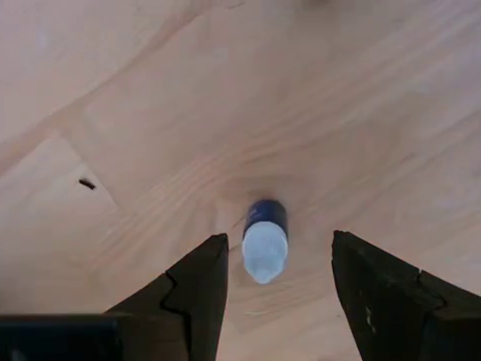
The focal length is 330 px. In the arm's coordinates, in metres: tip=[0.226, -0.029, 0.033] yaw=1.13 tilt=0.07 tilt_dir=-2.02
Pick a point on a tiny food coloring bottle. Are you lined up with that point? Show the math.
Tiny food coloring bottle: pixel (265, 239)
Going straight down, the gripper lands at: (276, 212)
Gap right in the image ~ -0.004 m
Gap up in the image ~ -0.008 m
Image right, in the arm's axes = (cos(yaw), sin(yaw)) = (cos(1.13), sin(1.13)) = (0.427, 0.904)
Image up, in the arm's axes = (-sin(yaw), cos(yaw)) = (-0.904, 0.427)
Move = gap right * image right + gap up * image up = -0.004 * (0.427, 0.904) + (-0.008) * (-0.904, 0.427) = (0.006, -0.007) m
Target = tip + move = (0.226, -0.029) + (0.006, -0.007) = (0.232, -0.036) m
Distance to move = sqrt(0.006**2 + (-0.007)**2) = 0.009 m
Lined up (within 0.02 m)? 0.009 < 0.02, so yes
